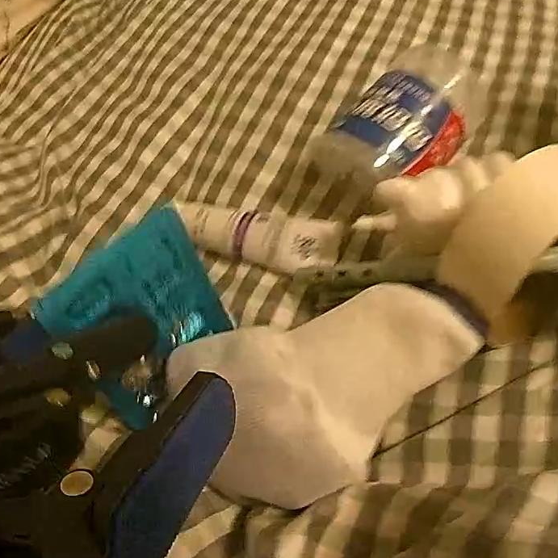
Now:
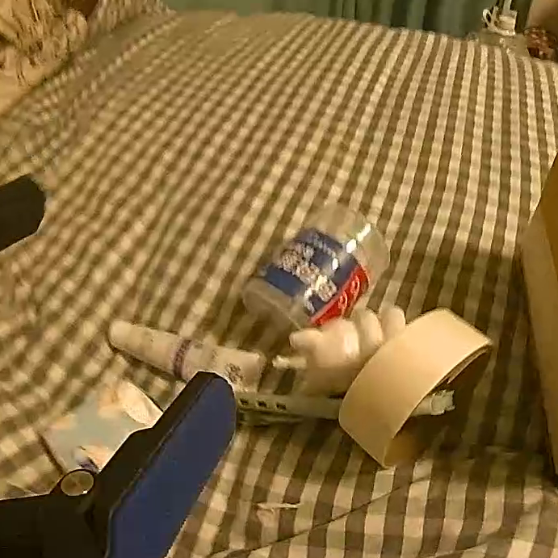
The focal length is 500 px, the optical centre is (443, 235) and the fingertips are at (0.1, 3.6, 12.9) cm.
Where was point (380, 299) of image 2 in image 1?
[479, 154]
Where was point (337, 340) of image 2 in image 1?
[434, 191]
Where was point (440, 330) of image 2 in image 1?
out of view
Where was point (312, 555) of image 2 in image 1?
[409, 471]
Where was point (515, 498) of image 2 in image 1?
out of view
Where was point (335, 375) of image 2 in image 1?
[431, 232]
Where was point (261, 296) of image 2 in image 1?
[339, 151]
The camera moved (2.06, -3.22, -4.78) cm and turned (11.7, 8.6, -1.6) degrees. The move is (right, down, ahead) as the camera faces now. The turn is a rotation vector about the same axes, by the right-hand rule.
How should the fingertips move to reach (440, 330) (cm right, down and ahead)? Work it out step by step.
Match in image 1: out of view, so can't triangulate
Depth by eye ≈ 23.1 cm
Right of the camera = (x - centre x) * depth / focal length = (440 - 443) * 23.1 / 500 = -0.1 cm
Down from the camera = (y - centre y) * depth / focal length = (330 - 235) * 23.1 / 500 = 4.4 cm
Offset = (right, down, depth) - fingertips = (-0.1, 4.4, 23.1) - (0.1, 3.6, 12.9) = (-0.2, 0.8, 10.2) cm
Between the fingers? no
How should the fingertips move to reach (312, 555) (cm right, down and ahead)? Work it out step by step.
Match in image 1: (409, 471)
Lens distortion: too large to triangulate
Depth by eye ≈ 20.2 cm
Right of the camera ≈ -6.4 cm
Down from the camera ≈ 15.6 cm
Offset = (right, down, depth) - fingertips = (-6.4, 15.6, 20.2) - (0.1, 3.6, 12.9) = (-6.5, 12.0, 7.3) cm
Between the fingers? no
